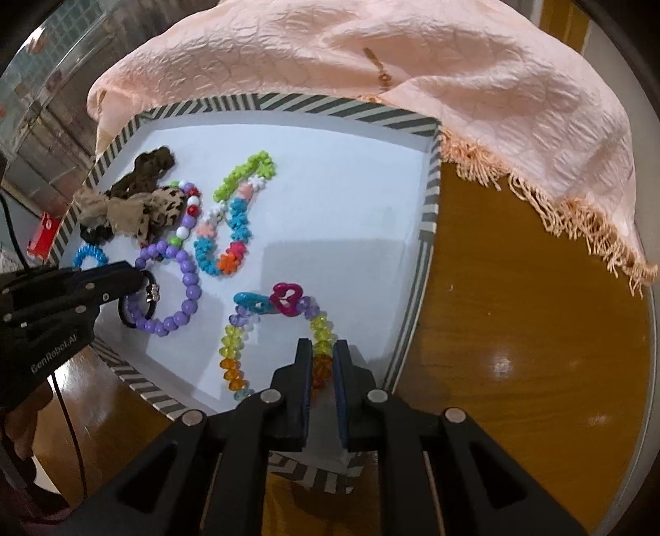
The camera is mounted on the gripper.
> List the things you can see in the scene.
In view are colourful beaded bracelets, hair ties, a white tray with a striped rim, a pink fringed cloth, a brown wooden table and black gripper parts.
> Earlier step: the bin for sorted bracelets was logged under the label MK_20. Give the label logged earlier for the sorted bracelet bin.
The bin was logged under the label MK_20.
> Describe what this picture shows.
A gripper reaches over a white tray with a striped rim that holds beaded bracelets and hair ties, on a shiny brown wooden surface beside a pink fringed cloth.
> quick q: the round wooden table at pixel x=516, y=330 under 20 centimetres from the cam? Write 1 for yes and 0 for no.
1
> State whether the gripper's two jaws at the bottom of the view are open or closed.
The two jaws are slightly open, with a gap between their tips.
